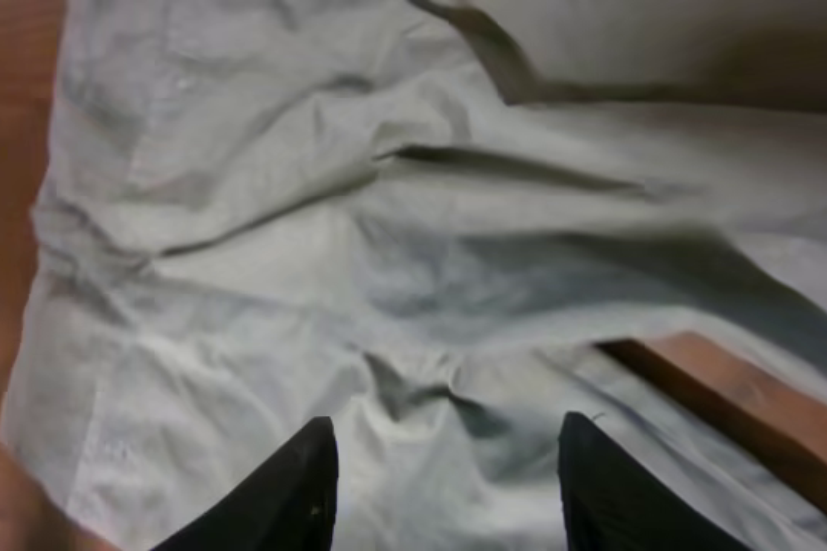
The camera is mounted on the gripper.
Distance from the fingertips to the shorts at <342, 230>: 208 mm.
